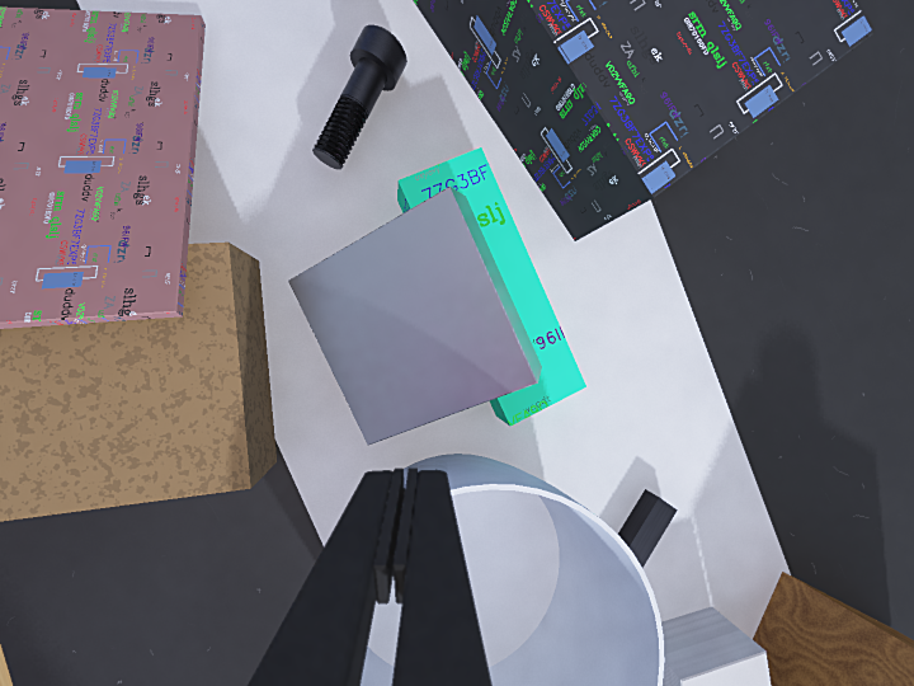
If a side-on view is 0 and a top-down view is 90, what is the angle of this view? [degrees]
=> 81
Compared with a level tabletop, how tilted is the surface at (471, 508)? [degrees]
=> 0
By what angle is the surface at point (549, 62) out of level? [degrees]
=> 90
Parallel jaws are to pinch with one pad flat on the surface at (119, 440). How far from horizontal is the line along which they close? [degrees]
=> 90
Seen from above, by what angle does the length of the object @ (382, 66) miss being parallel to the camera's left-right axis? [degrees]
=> 64
